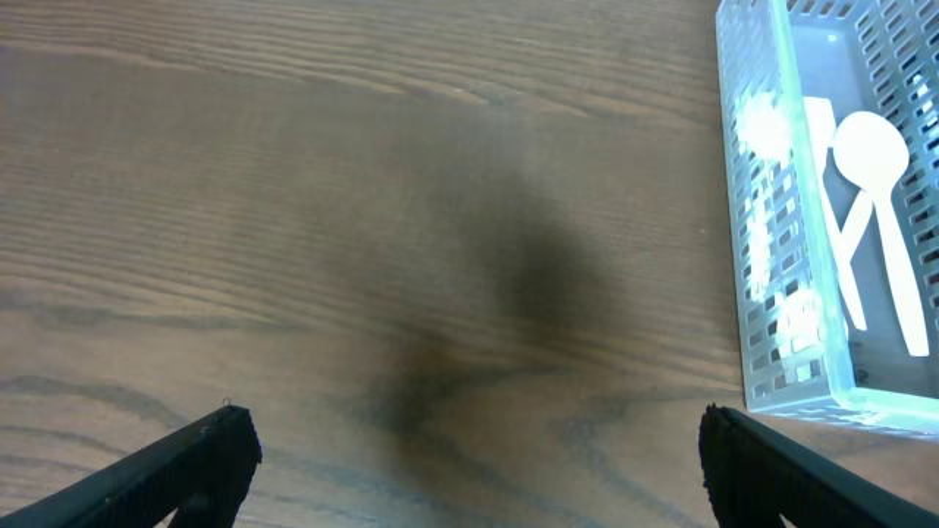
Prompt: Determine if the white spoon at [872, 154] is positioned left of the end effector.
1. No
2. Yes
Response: 1

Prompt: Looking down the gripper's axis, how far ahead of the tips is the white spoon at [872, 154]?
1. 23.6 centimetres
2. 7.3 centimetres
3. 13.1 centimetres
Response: 1

